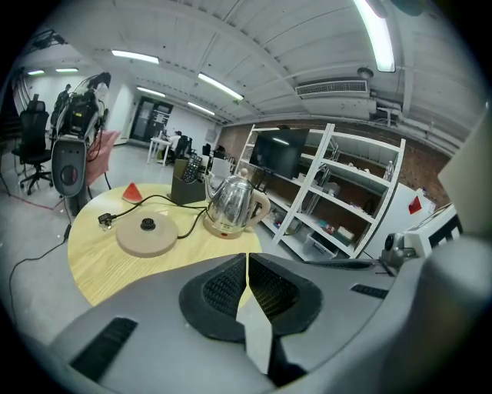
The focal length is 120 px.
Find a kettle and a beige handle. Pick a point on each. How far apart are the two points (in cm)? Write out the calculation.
Kettle: pixel (231, 205), depth: about 35.2 cm
Beige handle: pixel (258, 197), depth: about 39.4 cm
Difference in the image plane: about 9.0 cm
Depth difference = 39.4 - 35.2 = 4.2 cm
Total distance = sqrt(difference in the image plane^2 + depth difference^2) = sqrt(9.0^2 + 4.2^2) = 9.9 cm
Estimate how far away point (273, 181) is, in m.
2.837
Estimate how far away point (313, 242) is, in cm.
126.4
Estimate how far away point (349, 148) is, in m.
1.391
